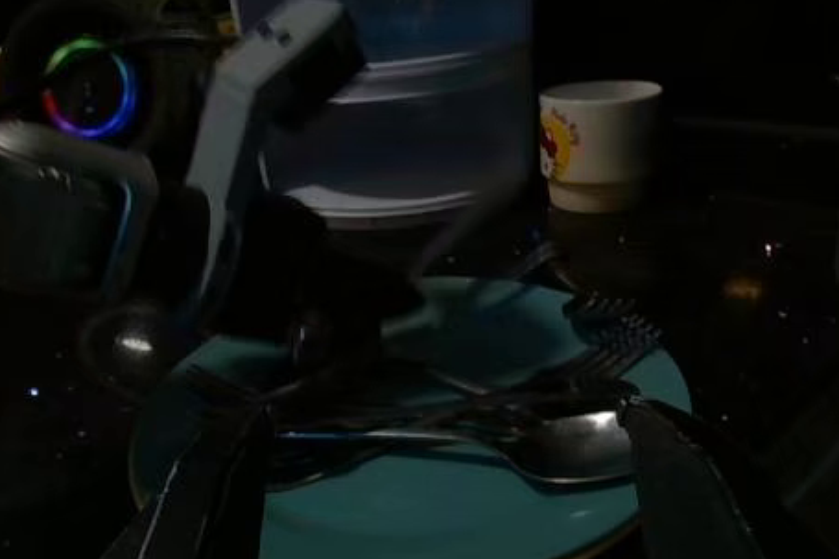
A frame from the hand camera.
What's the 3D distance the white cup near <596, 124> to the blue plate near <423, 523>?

About 349 mm.

